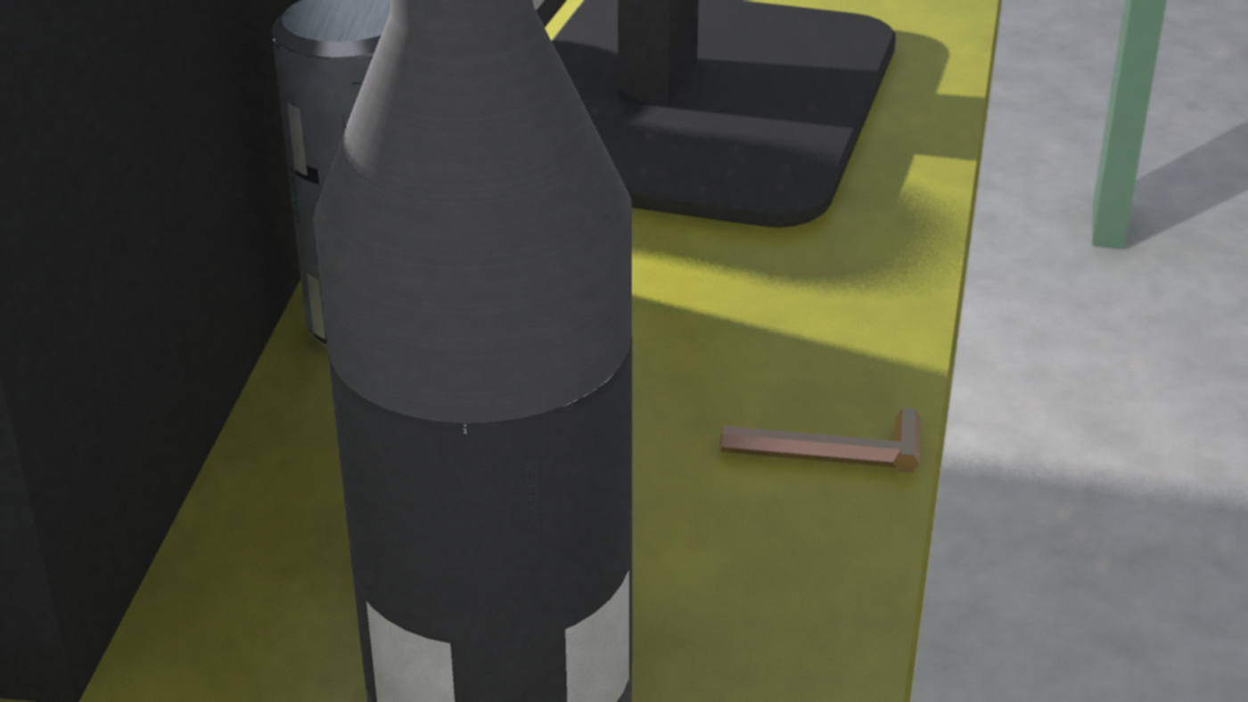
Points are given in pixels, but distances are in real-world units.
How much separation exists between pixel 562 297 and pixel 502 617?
9.3 cm

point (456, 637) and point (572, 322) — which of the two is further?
point (456, 637)

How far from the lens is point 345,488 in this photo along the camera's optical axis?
47.2cm

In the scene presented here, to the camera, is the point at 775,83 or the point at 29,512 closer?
the point at 29,512

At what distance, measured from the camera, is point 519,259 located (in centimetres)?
41.1

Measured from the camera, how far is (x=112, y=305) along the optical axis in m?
0.569

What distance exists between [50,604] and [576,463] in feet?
0.617

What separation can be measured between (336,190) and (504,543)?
0.096 metres

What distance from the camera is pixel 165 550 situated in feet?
2.048

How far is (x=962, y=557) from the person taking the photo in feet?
6.110

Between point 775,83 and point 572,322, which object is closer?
point 572,322

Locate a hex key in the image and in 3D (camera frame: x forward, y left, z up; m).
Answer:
[833, 445], at (0.659, -0.075, -0.034)

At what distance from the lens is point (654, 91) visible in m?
0.876

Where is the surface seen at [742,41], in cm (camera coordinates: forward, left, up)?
(94.1, -6.0, 15.8)

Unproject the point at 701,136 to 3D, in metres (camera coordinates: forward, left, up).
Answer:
(0.854, -0.036, 0.099)

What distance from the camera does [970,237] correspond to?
2.623ft

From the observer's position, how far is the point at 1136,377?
2126 mm

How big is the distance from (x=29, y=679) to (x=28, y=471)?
0.262 feet
